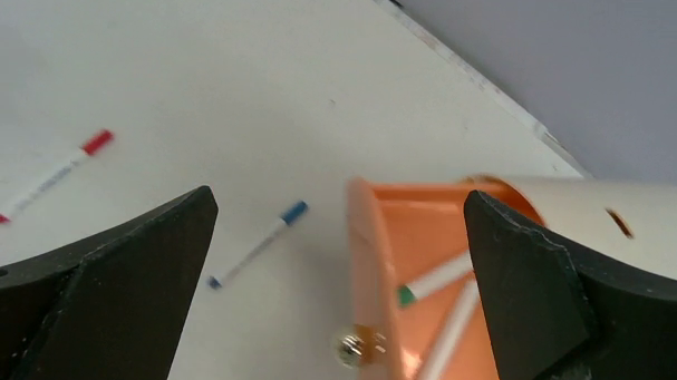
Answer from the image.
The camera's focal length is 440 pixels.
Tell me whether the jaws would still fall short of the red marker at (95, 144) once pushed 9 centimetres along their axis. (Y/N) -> Y.
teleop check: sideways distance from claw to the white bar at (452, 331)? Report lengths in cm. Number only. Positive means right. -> 6.6
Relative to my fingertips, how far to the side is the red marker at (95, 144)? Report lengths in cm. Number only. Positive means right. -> -26.3
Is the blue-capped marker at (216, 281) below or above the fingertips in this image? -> Below.
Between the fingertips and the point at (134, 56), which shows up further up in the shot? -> The point at (134, 56).
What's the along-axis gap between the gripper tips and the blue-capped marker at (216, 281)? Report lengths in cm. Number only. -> 8.6
